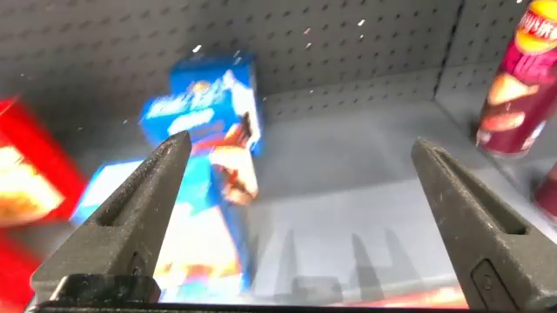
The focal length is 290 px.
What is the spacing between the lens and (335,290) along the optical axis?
0.27 m

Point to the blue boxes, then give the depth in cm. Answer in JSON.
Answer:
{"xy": [209, 113], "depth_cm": 26.0}

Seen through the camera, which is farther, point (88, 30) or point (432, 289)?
point (88, 30)

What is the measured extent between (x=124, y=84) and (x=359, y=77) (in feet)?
1.14

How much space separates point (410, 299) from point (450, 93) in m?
0.36

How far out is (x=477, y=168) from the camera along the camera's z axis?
1.180 feet

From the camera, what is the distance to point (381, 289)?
268 millimetres

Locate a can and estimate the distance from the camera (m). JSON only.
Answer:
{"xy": [513, 78], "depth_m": 0.312}

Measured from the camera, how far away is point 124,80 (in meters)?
0.40

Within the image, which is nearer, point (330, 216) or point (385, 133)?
point (330, 216)

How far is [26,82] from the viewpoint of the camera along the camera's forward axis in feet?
1.30

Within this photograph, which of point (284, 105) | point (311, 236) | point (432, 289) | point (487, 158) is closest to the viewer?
point (432, 289)

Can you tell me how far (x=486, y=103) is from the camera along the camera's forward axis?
355 mm

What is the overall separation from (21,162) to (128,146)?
161 mm

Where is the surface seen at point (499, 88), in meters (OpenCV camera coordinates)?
(0.257, -0.082, 0.330)

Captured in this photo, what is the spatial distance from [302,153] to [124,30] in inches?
11.14

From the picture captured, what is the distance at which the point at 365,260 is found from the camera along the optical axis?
0.29m

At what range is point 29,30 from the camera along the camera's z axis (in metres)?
0.36

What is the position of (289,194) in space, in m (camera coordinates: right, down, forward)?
(0.014, 0.045, 0.363)
